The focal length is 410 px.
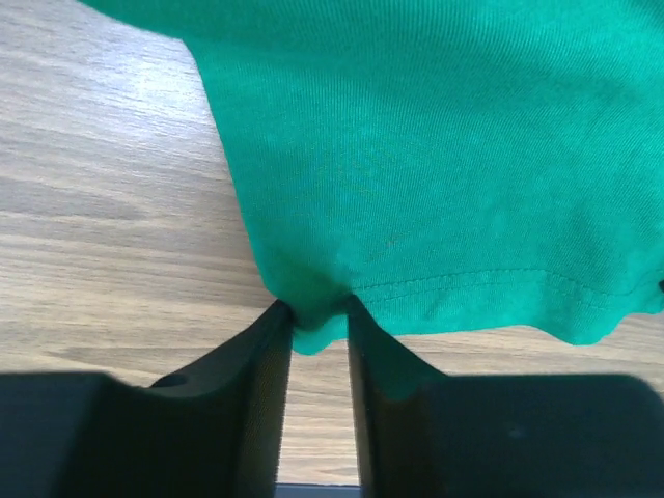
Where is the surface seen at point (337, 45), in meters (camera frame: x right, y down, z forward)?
(0.001, -0.048, 0.092)

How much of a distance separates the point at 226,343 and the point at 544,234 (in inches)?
4.29

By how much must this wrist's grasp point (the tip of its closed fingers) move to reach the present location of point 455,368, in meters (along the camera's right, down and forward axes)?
(0.062, 0.034, 0.036)

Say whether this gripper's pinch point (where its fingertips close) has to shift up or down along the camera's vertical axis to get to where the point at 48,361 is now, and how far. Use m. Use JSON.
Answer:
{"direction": "down", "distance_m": 0.024}

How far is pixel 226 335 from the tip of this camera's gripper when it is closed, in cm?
4.0

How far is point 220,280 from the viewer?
14.3 centimetres

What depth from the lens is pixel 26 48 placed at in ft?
0.312

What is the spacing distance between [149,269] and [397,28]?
0.106m

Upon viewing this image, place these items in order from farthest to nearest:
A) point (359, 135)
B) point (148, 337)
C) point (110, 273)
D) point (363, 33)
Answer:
point (148, 337) > point (110, 273) > point (359, 135) > point (363, 33)

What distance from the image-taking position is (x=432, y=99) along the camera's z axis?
0.348 ft

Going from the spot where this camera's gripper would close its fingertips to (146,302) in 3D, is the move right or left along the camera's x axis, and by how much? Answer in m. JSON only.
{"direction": "left", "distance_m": 0.062}

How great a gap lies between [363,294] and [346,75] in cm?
7.6

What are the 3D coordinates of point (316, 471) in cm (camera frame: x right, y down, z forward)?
(-1.0, 12.7, 23.6)

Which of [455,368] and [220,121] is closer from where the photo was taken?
[220,121]

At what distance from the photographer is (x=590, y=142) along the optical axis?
0.382 ft

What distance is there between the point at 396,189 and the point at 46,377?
0.342 ft

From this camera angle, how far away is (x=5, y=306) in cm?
14.2

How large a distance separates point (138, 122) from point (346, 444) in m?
0.188

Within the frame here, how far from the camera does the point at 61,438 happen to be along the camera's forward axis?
3.1cm

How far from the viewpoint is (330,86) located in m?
0.103

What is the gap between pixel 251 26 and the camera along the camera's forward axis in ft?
0.288

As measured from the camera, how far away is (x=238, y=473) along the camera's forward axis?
0.220ft

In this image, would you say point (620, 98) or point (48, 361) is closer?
point (620, 98)

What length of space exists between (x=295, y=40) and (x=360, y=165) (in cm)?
3.9

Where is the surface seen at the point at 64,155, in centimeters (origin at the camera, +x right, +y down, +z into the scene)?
(-7.5, -2.7, 11.1)

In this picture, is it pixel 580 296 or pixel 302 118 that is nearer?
pixel 302 118

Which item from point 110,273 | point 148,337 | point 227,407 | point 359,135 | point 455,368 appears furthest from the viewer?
point 455,368
